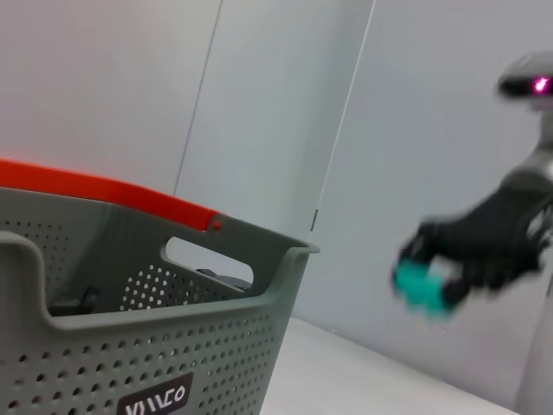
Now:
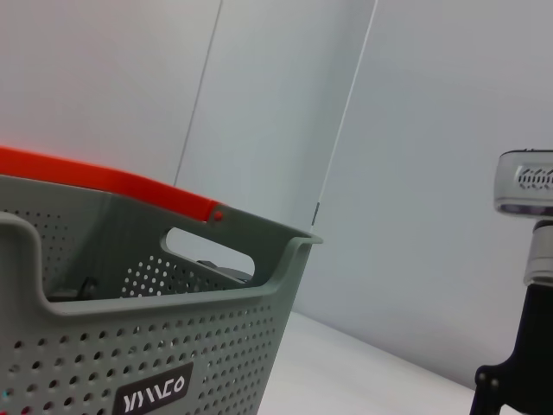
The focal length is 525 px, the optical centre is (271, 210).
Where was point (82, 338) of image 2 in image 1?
[84, 351]
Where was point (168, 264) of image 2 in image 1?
[167, 273]
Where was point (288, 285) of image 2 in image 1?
[286, 294]
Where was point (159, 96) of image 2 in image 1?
[158, 107]
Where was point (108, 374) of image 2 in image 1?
[110, 385]
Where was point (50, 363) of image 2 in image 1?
[54, 375]
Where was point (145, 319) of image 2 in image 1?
[145, 331]
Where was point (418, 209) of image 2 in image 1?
[416, 215]
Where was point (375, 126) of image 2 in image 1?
[372, 133]
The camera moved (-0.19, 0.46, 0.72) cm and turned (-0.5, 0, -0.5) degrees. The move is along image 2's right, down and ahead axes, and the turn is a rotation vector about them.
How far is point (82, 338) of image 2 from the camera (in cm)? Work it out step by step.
Same point in image 1: (84, 351)
Lens distortion: small
Without the rotation = (84, 351) rotated by (0.5, 0, 0.5) degrees = (83, 344)
Parallax in y = 344 − 338 = 6 px, too small to triangulate
Estimated depth ≈ 23.6 cm
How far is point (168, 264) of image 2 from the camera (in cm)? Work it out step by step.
Same point in image 1: (167, 273)
Lens distortion: small
Without the rotation = (167, 273) rotated by (0.5, 0, 0.5) degrees = (167, 267)
Parallax in y = 267 − 264 = 3 px, too small to triangulate
Estimated depth ≈ 51.7 cm
